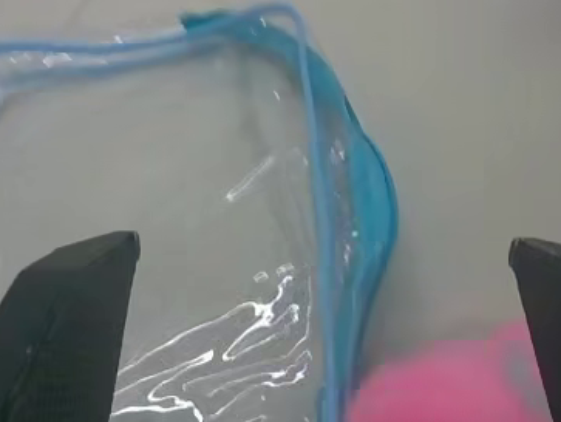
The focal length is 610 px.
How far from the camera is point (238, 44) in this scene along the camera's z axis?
0.325 m

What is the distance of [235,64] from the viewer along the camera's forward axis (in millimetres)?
315

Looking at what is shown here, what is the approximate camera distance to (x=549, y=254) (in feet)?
0.292

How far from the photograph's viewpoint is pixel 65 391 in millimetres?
69

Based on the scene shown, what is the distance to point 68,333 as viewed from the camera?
71mm

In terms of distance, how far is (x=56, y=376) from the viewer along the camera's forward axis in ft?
0.220

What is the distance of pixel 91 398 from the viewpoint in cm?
7.7

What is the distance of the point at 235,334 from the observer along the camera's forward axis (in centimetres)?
20.0
